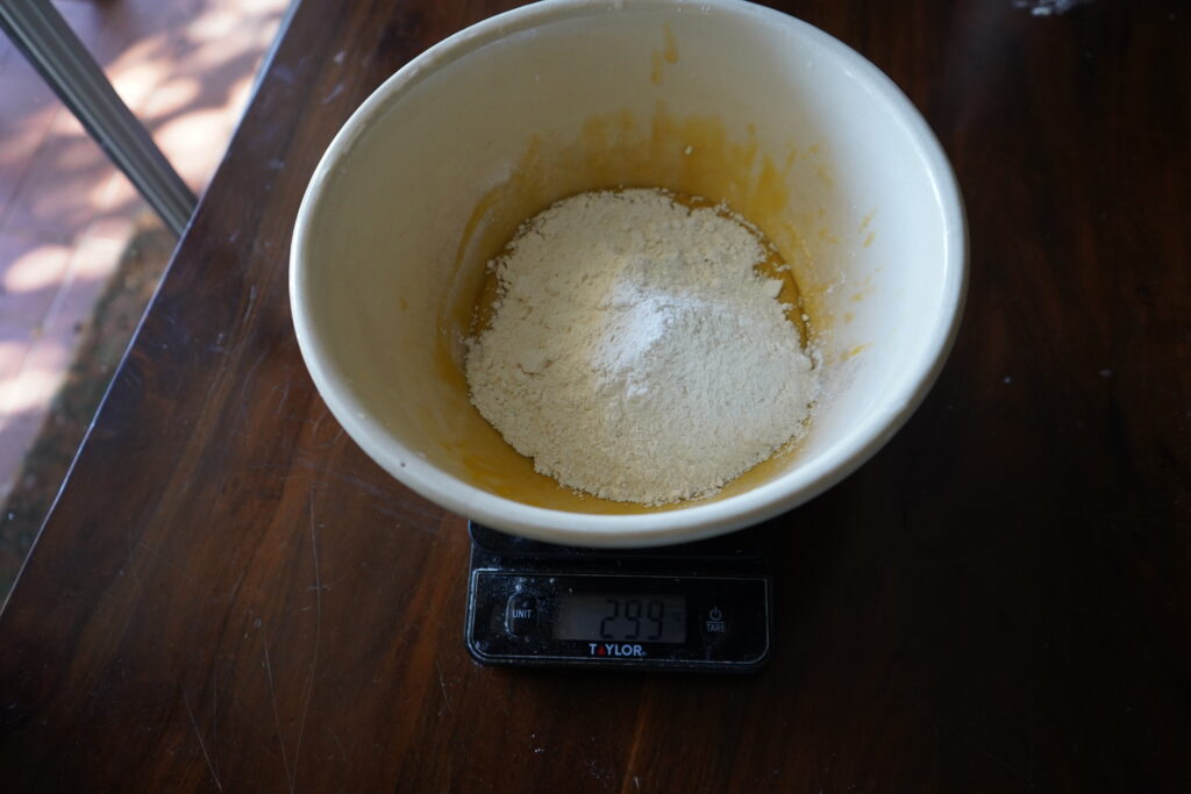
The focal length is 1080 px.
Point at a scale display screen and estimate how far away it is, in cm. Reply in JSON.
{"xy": [621, 616], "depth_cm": 51.3}
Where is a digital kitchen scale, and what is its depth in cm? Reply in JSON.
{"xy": [621, 603], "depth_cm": 51.5}
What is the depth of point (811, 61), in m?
0.518
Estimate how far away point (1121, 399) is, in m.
0.561
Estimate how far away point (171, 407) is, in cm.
58.8
